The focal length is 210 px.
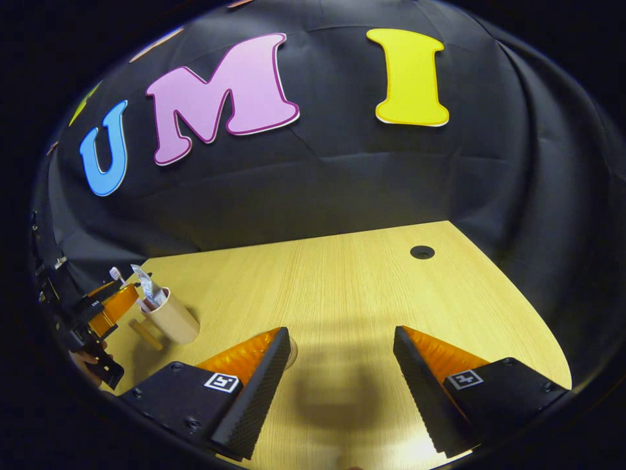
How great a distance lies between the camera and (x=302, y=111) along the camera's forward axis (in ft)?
1.143

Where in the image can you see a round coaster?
(293, 349)

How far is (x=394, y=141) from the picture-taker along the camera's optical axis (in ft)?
1.249

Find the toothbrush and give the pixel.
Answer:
(114, 274)

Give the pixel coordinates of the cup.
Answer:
(175, 320)

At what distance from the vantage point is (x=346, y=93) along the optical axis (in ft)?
1.045

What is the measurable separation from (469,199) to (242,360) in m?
0.603

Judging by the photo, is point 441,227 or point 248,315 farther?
point 441,227

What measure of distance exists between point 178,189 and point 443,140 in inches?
25.71

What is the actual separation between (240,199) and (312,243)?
0.226m

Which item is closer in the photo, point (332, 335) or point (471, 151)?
point (332, 335)

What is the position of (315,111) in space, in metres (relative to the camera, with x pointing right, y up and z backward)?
(-0.004, 0.274, -0.348)

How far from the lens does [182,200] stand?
1.572ft

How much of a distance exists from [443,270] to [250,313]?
377 millimetres

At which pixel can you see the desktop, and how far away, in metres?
(337,287), 0.375 metres

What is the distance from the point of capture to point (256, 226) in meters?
0.548

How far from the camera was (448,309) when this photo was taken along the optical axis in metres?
0.256

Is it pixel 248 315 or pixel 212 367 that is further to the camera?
pixel 248 315

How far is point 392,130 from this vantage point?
0.364 meters

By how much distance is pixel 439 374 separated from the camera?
65 millimetres

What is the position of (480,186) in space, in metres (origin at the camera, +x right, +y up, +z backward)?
(0.433, 0.152, -0.406)
